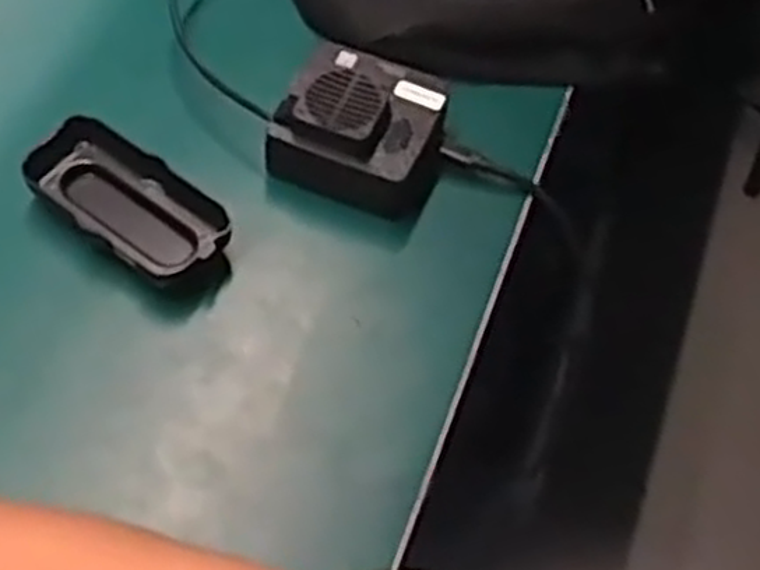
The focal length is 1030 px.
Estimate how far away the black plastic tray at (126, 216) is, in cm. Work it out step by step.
Opposite edges: (46, 141), (228, 275)
True span ≈ 11.5 cm
Apparent span = √((228 - 46)² + (275 - 141)²) = 226 px
Distance from the camera = focal length · true span / apparent span = 1030 · 11.5 / 226 = 52.4 cm
